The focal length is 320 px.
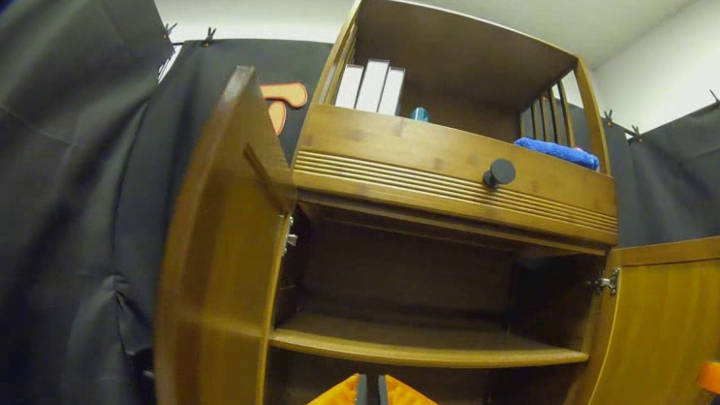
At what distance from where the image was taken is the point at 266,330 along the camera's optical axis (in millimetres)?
329

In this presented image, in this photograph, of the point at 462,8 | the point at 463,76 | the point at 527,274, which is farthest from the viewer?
the point at 462,8

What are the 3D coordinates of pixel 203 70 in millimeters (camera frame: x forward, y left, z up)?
(910, 560, 541)

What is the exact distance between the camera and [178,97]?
869mm

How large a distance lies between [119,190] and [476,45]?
110.6cm

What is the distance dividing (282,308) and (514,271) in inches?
22.37

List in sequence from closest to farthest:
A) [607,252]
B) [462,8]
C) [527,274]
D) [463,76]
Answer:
[607,252], [527,274], [463,76], [462,8]

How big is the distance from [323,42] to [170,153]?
2.185ft

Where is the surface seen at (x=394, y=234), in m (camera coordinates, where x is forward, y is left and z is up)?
(0.696, -0.079, -0.083)

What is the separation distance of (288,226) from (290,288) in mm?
210

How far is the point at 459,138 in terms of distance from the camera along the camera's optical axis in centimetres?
44.0

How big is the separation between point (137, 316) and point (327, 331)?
2.288 feet

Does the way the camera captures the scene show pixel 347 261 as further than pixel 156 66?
No

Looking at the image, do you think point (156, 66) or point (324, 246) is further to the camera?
point (156, 66)

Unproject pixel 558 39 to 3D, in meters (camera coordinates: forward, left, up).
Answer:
(1.700, -1.477, 1.472)

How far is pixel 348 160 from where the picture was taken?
0.41 m

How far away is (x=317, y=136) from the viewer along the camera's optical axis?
425mm

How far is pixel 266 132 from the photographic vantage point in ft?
0.64

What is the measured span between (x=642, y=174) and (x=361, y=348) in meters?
1.37

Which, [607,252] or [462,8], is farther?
[462,8]

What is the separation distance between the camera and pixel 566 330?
0.45 m

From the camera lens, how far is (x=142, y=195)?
0.78m

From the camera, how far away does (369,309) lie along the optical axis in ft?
2.19
